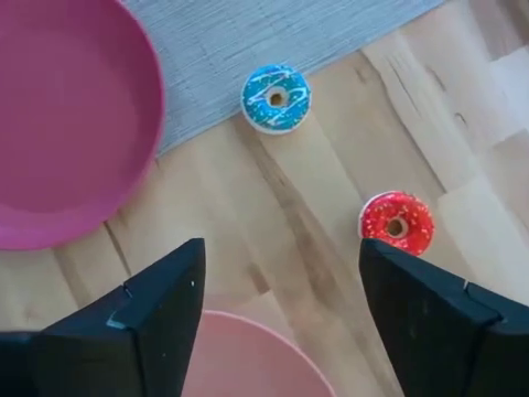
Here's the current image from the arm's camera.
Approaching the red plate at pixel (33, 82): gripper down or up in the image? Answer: Up.
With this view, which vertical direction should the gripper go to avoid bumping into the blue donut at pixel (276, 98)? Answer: Down.
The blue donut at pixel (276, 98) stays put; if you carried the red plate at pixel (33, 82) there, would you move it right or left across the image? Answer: Right.
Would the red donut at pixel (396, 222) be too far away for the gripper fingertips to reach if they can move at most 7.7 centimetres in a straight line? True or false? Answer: True.
